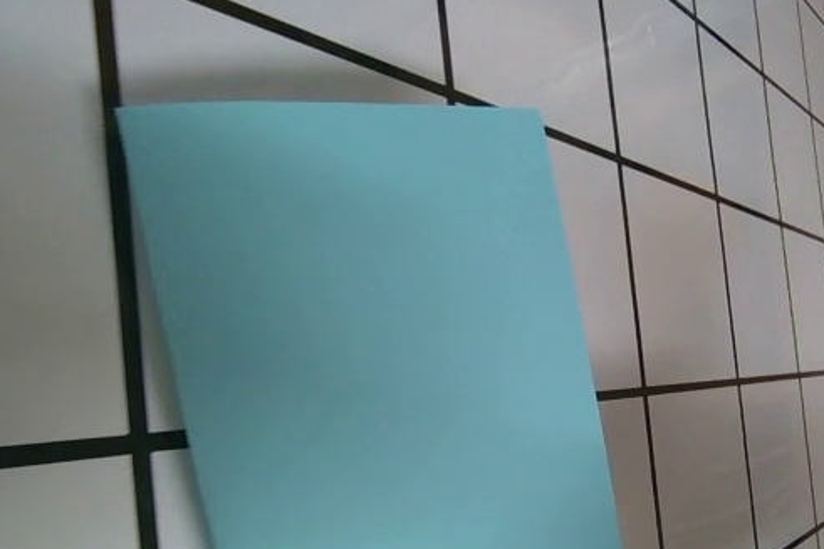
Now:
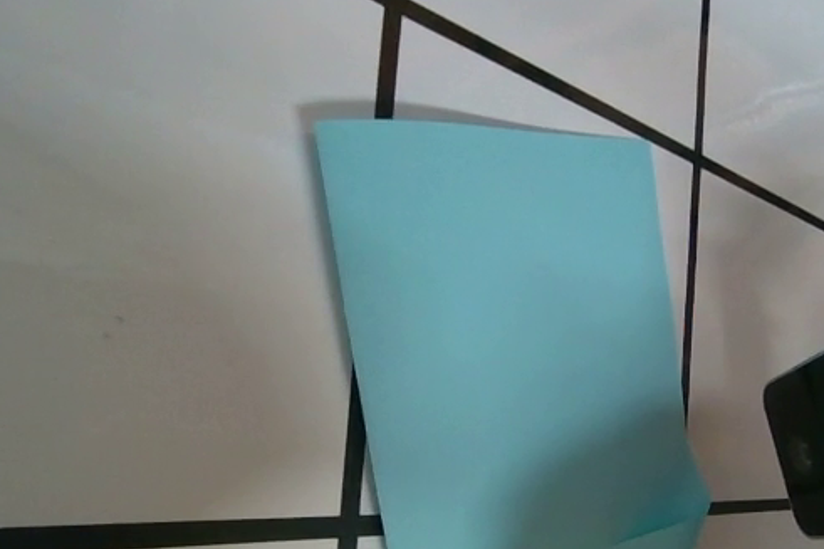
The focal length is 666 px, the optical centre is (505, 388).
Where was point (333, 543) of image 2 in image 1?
[122, 461]
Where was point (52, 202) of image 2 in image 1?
out of view
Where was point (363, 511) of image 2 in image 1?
[153, 427]
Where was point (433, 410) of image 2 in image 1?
[210, 331]
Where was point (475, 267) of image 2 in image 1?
[232, 197]
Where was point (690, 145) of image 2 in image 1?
[444, 77]
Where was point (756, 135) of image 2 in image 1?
[511, 66]
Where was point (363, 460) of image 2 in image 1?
[142, 382]
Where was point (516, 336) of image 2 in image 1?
[287, 259]
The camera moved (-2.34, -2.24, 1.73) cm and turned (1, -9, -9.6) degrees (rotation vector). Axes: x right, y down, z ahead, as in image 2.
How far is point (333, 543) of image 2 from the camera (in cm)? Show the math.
Match in image 1: (122, 461)
Lens distortion: small
Without the rotation = (122, 461) rotated by (-1, 9, 9.6) degrees = (243, 415)
Parallax in y = 415 - 543 = -128 px
Pixels from centre = 415 - 388 = 27 px
Depth = (focal length * move down - pixels from centre * move ahead) / parallax = (666 * (-2.24) - 27 * 1.73) / (-128) = (-1491.84 - 46.71) / (-128) = -1538.55 / (-128) = 12.0 cm
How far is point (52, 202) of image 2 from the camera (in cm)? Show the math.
Match in image 1: out of view, so can't triangulate
Depth ~ 9.2 cm
